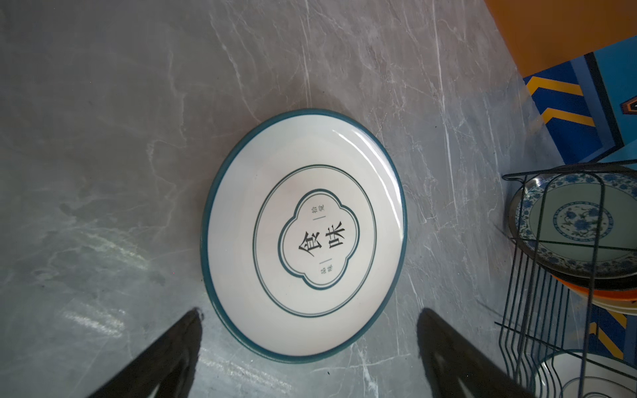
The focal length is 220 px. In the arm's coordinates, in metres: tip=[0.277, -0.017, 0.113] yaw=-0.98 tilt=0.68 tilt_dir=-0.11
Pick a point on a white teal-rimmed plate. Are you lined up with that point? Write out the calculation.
White teal-rimmed plate: at (304, 228)
Going straight down, the gripper lands at: (260, 276)
Gap right in the image ≈ 0.034 m
Gap up in the image ≈ 0.029 m
Image right, in the arm's axes = (cos(yaw), sin(yaw)) = (cos(-0.98), sin(-0.98)) = (0.557, -0.830)
Image up, in the arm's axes = (-sin(yaw), cos(yaw)) = (0.830, 0.557)
Move = gap right · image right + gap up · image up = 0.034 · (0.557, -0.830) + 0.029 · (0.830, 0.557) = (0.043, -0.012) m
Target = tip + move = (0.277, -0.017) + (0.043, -0.012) = (0.320, -0.029) m
Distance to move = √(0.043² + (-0.012)²) = 0.045 m
Lined up (within 0.02 m)? 0.045 ≥ 0.02, so no
